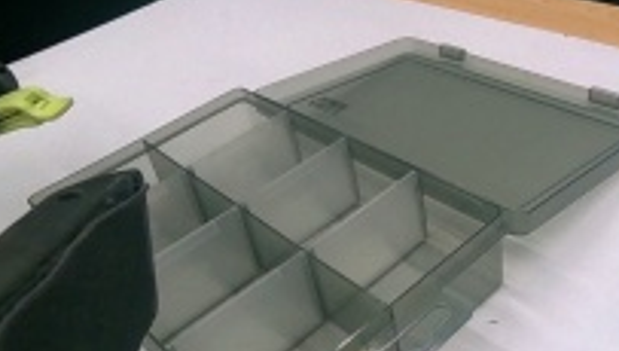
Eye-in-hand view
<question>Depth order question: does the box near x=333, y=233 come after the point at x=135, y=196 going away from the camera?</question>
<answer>Yes</answer>
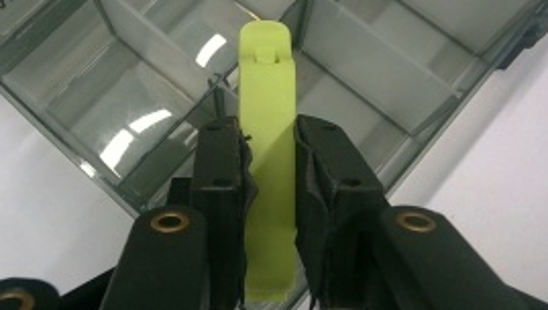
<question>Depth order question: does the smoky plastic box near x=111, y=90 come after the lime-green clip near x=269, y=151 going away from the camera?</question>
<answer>Yes</answer>
